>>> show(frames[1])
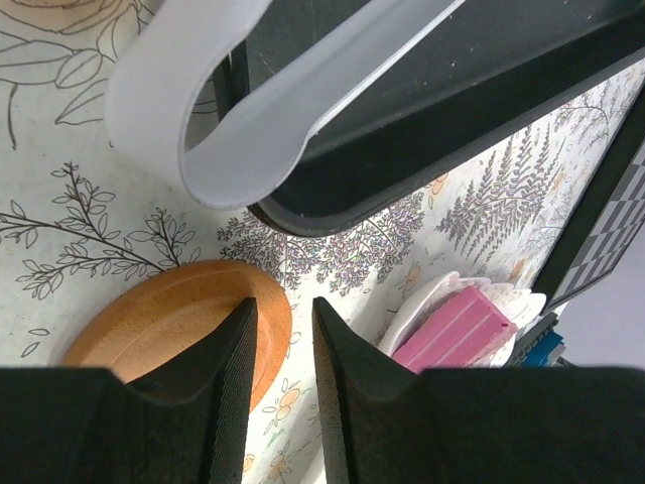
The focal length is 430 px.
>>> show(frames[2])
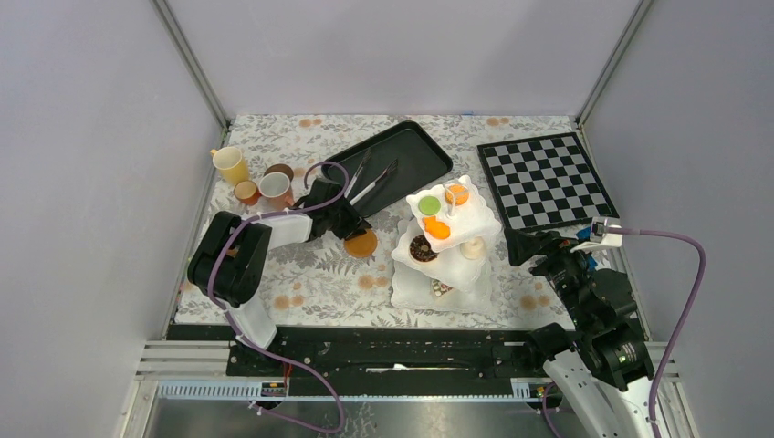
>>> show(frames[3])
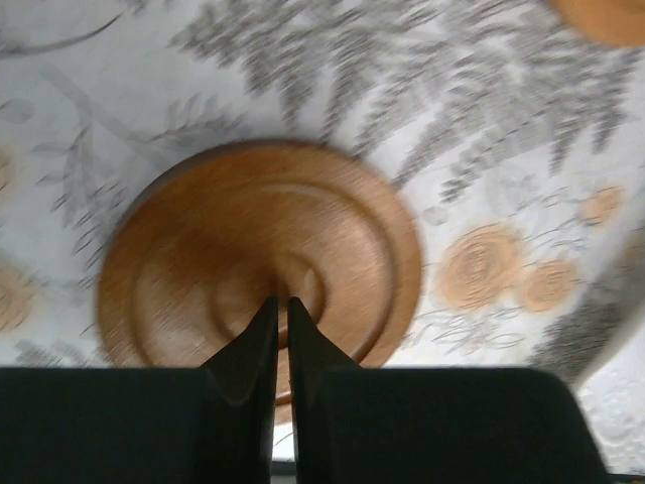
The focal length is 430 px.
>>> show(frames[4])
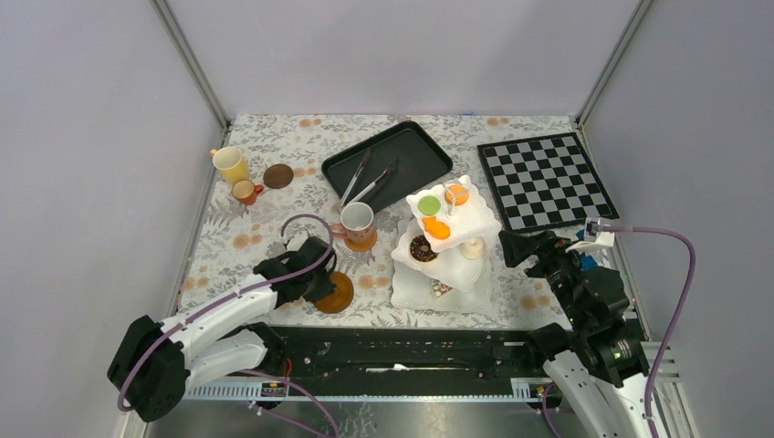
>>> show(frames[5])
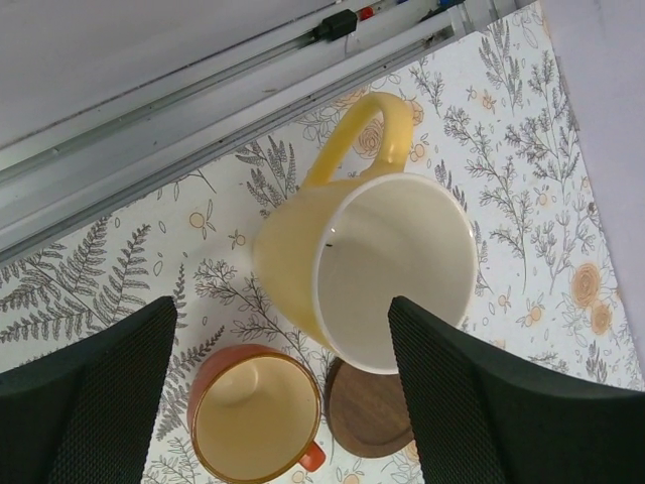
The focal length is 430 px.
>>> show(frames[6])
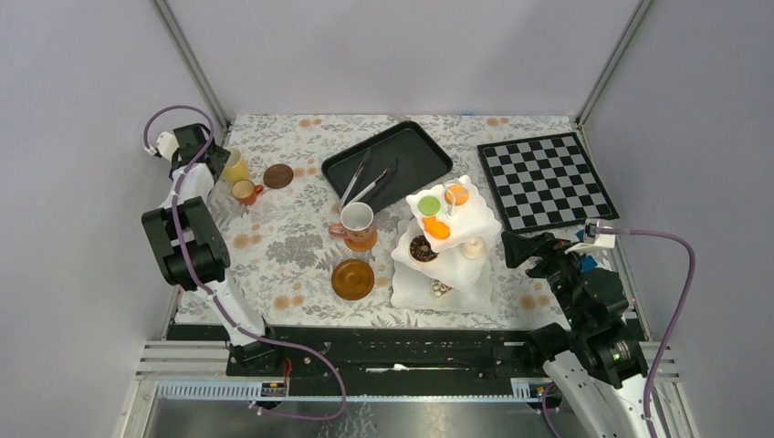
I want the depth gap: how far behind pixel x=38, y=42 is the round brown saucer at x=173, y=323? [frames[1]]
0.048 metres

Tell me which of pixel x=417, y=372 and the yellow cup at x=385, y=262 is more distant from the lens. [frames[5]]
the yellow cup at x=385, y=262

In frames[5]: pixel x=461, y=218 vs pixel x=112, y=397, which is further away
pixel x=461, y=218

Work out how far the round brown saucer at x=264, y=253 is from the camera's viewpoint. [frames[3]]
0.136 metres

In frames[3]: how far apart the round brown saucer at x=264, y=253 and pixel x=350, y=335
0.050 metres

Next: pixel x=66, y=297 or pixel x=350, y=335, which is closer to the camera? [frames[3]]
pixel x=66, y=297

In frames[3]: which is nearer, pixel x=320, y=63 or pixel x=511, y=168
pixel x=320, y=63

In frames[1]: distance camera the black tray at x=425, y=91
0.173 metres

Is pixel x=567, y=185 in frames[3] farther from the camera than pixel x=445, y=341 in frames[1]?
nope

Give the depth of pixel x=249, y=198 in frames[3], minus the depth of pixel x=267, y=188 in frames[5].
-0.127 metres

